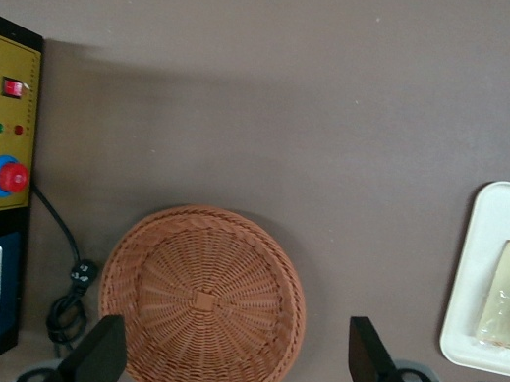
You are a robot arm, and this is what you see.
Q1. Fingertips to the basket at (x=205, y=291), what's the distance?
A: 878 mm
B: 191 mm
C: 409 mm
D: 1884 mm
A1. C

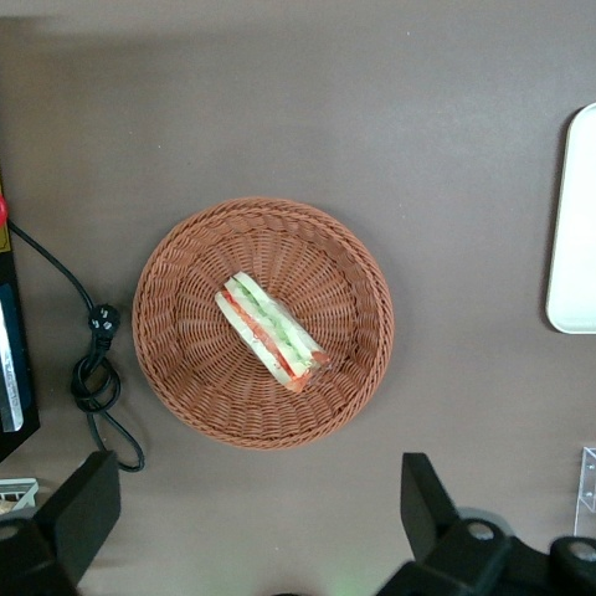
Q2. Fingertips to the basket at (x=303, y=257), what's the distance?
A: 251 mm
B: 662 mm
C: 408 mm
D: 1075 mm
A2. C

